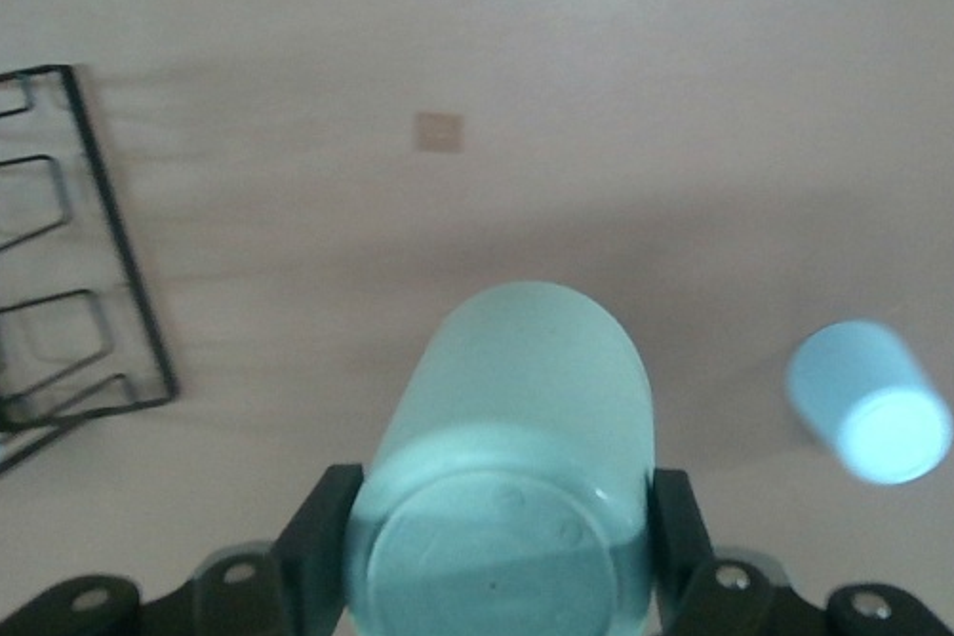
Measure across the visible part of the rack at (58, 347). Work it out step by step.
Actual size ≈ 25.4 cm
Edges: (62, 65), (62, 437)
Apparent size = 437 - 65 = 372 px
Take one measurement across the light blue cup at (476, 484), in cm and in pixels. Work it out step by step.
Actual size ≈ 5.1 cm
Edges: (366, 481), (646, 490)
Apparent size = √((646 - 366)² + (490 - 481)²) = 280 px
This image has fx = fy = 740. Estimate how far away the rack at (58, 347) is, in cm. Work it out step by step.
Depth = focal length × actual size / apparent size = 740 × 25.4 / 372 = 50.5 cm
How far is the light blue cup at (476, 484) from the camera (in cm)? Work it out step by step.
Depth = focal length × actual size / apparent size = 740 × 5.1 / 280 = 13.5 cm
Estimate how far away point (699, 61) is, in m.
0.43
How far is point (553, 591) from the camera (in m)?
0.13
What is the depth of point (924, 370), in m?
0.47
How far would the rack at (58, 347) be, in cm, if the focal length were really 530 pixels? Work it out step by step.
Depth = focal length × actual size / apparent size = 530 × 25.4 / 372 = 36.2 cm
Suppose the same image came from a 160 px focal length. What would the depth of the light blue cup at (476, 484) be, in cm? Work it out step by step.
Depth = focal length × actual size / apparent size = 160 × 5.1 / 280 = 2.9 cm
